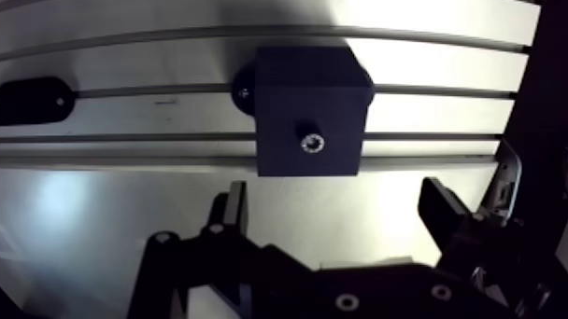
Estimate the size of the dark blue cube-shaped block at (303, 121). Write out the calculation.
Actual size ≈ 9.9 cm
Endpoints: (303, 46), (303, 176)
Size in the image = 176 - 46 = 130 px
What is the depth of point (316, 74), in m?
0.233
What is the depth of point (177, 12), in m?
0.257
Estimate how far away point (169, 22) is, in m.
0.262
